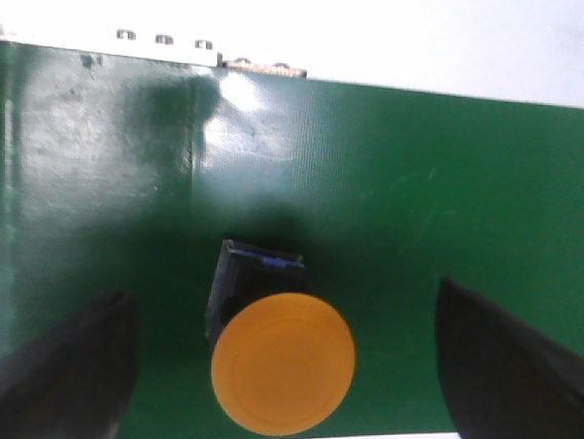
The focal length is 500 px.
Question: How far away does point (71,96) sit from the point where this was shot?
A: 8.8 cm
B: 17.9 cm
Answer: B

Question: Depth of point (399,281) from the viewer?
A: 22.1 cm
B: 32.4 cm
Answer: A

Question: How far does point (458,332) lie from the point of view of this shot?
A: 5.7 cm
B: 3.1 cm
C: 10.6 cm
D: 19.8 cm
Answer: C

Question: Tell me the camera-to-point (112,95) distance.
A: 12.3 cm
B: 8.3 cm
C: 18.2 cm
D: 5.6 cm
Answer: C

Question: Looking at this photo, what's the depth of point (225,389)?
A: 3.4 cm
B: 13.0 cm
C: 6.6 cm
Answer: B

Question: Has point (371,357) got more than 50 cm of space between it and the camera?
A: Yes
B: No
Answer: B

